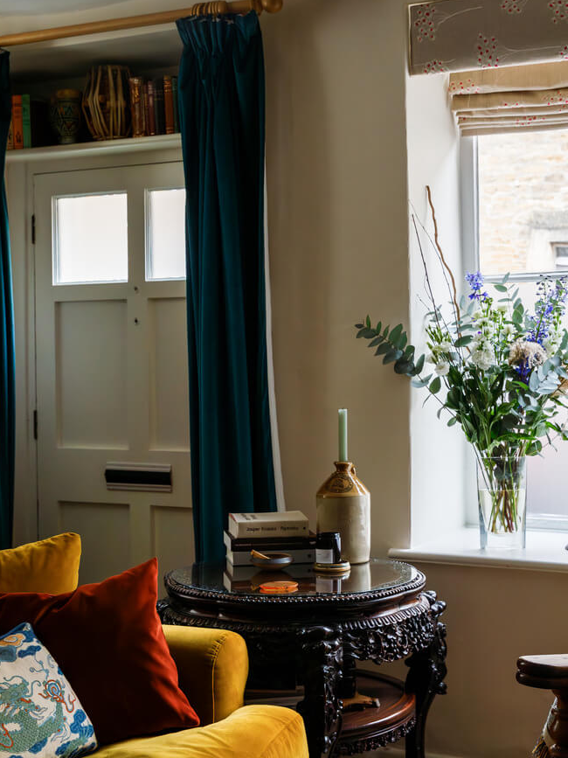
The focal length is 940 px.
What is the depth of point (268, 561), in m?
2.340
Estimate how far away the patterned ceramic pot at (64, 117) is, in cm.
325.4
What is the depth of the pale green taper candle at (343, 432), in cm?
249.0
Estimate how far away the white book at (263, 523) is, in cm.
242.4
